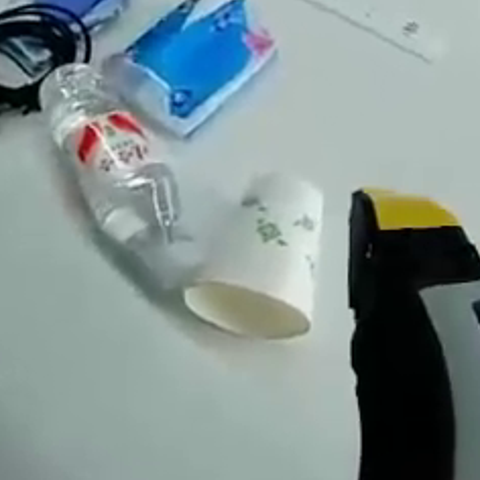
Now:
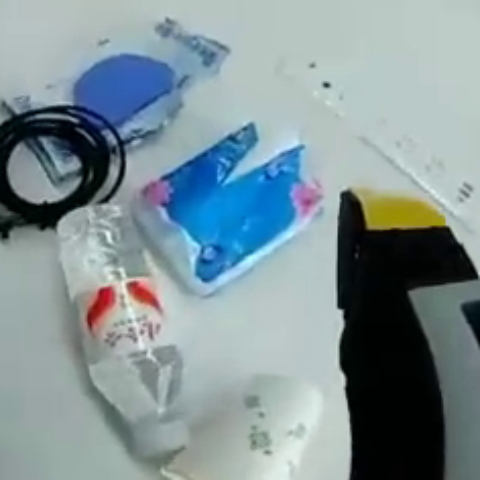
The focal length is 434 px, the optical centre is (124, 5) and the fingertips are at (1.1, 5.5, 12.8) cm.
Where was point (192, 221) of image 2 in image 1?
[158, 63]
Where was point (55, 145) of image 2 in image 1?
[26, 43]
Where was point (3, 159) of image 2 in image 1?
out of view
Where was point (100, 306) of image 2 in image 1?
[89, 140]
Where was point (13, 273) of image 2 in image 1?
[3, 156]
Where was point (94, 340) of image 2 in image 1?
[90, 172]
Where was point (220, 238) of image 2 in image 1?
[187, 83]
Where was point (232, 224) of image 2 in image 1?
[196, 66]
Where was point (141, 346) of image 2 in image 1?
[133, 167]
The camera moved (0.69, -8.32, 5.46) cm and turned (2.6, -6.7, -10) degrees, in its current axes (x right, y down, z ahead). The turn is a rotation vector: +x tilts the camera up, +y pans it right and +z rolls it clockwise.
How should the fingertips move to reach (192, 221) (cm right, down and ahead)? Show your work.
Match in image 1: (158, 63)
Lens distortion: too large to triangulate
Depth by eye ≈ 27.6 cm
Right of the camera ≈ 4.7 cm
Down from the camera ≈ 15.2 cm
Offset = (right, down, depth) − fingertips = (4.7, 15.2, 27.6) − (1.1, 5.5, 12.8) = (3.6, 9.7, 14.8) cm
If I closed now, would that point be between the fingertips? no
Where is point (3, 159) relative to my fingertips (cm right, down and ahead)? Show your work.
Match in image 1: out of view, so can't triangulate
Depth by eye ≈ 34.2 cm
Right of the camera ≈ -10.4 cm
Down from the camera ≈ 13.1 cm
Offset = (right, down, depth) − fingertips = (-10.4, 13.1, 34.2) − (1.1, 5.5, 12.8) = (-11.5, 7.6, 21.4) cm
If I closed now, would that point be between the fingertips? no
